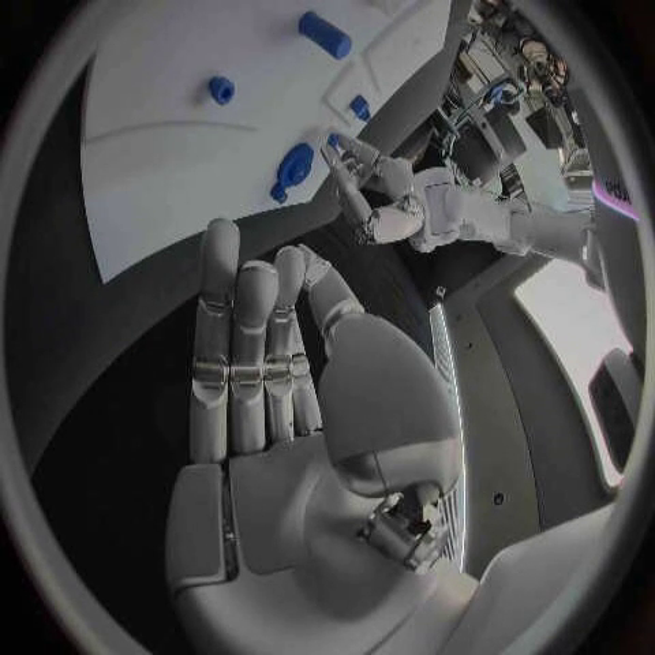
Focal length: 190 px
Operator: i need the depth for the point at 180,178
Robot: approximately 10.4cm
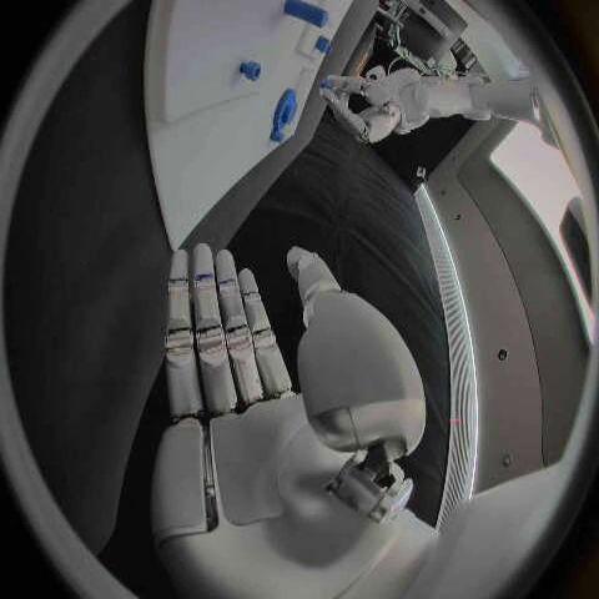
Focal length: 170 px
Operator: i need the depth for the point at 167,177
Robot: approximately 9.7cm
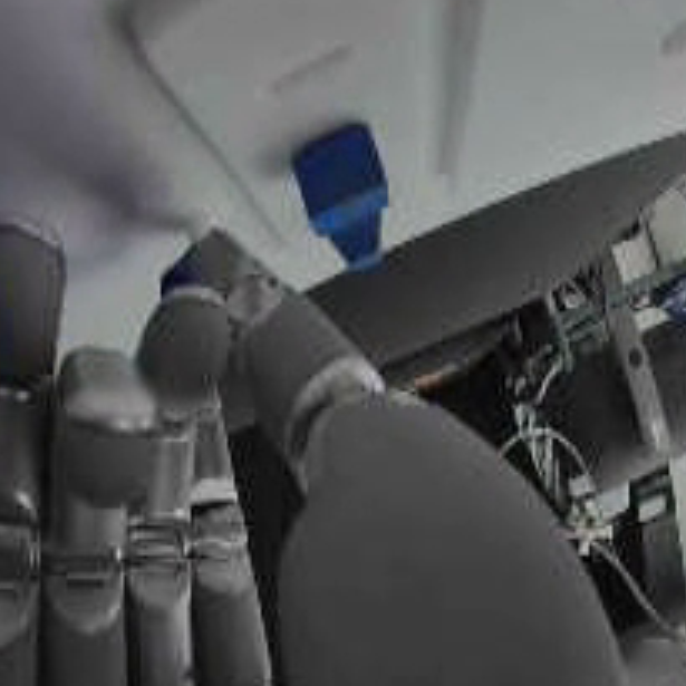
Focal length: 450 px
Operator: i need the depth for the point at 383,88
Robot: approximately 10.7cm
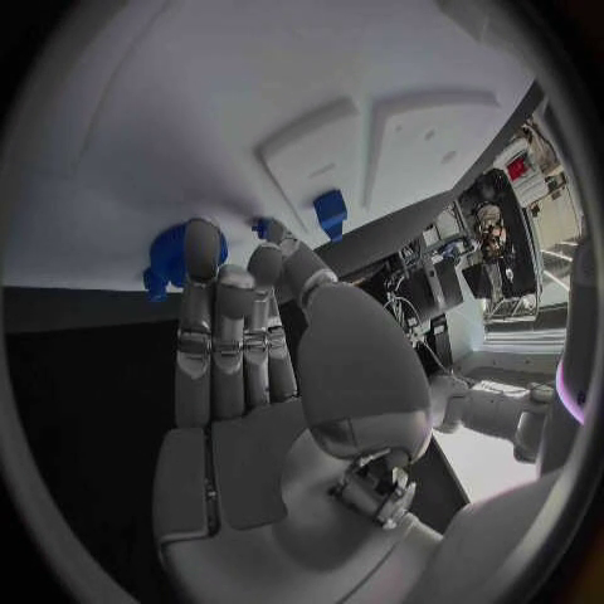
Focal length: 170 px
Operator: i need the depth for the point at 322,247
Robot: approximately 24.9cm
